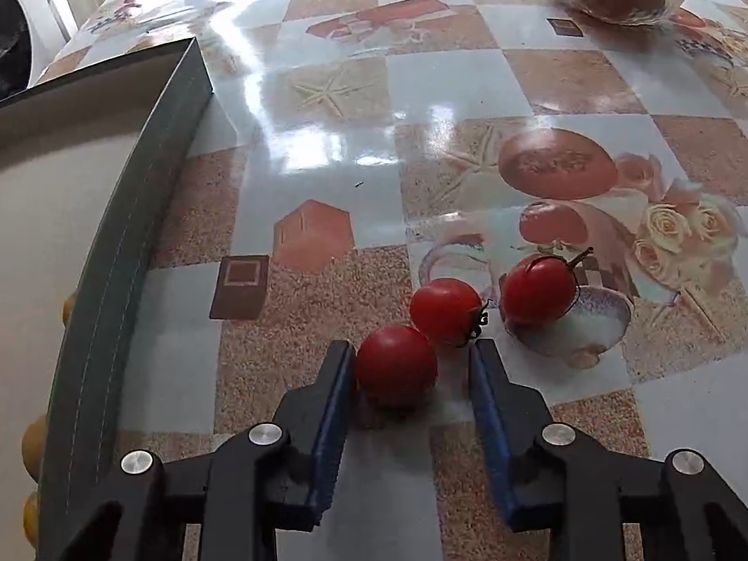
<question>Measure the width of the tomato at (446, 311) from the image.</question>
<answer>2.1 cm</answer>
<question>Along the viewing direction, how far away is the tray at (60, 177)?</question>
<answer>18.3 cm</answer>
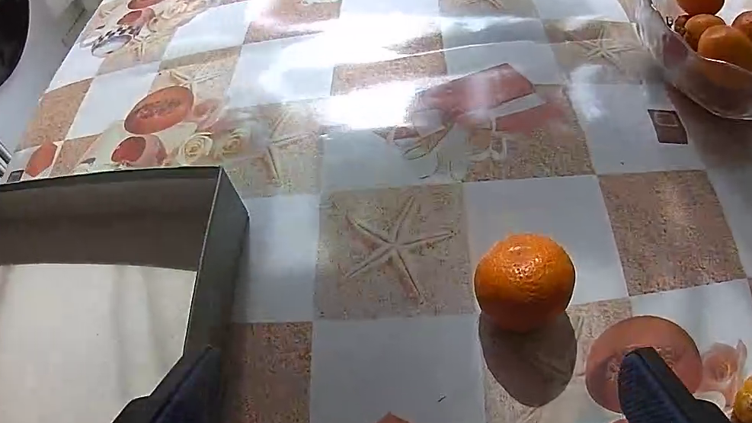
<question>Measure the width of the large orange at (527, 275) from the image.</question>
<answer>3.6 cm</answer>
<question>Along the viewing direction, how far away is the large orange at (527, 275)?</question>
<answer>15.7 cm</answer>
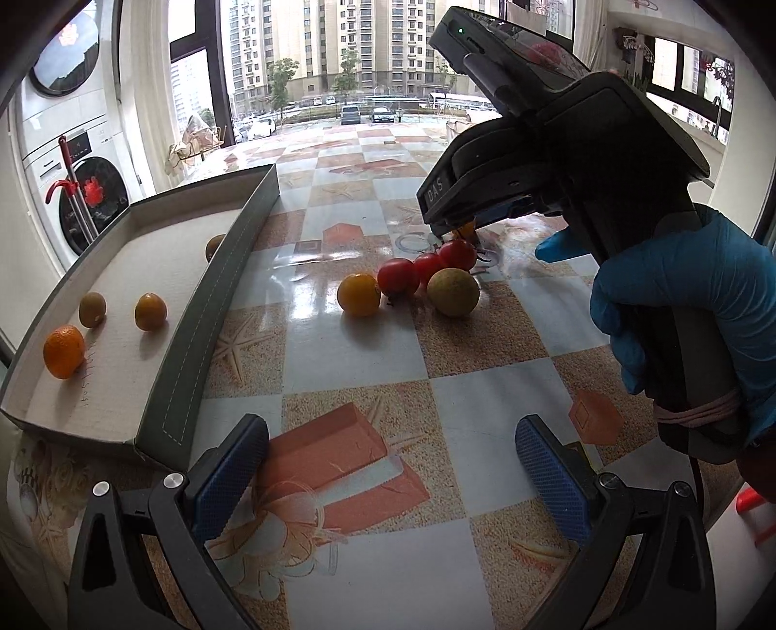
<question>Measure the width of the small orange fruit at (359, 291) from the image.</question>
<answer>2.2 cm</answer>
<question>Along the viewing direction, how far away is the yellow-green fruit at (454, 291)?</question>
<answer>14.4 cm</answer>
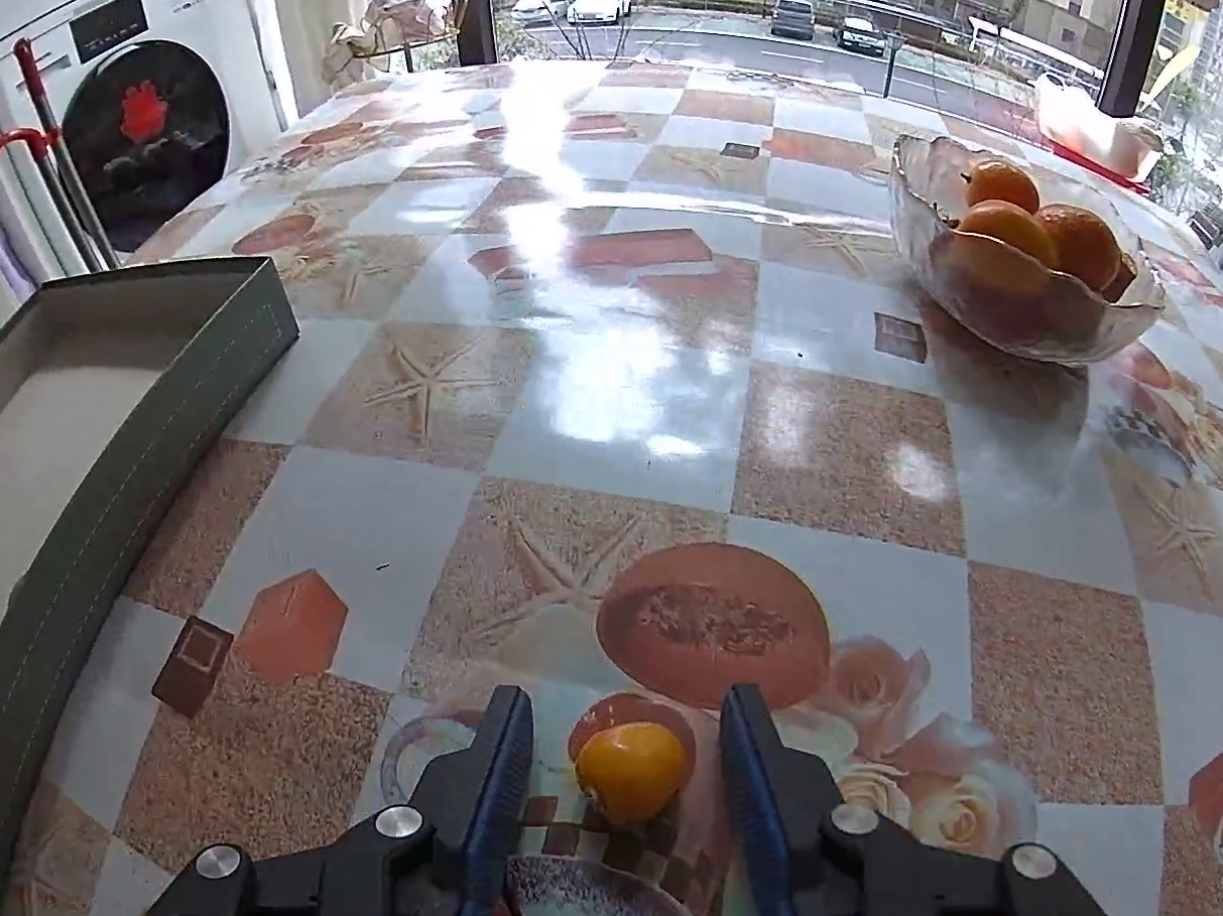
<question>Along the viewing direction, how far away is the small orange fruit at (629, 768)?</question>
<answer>10.7 cm</answer>
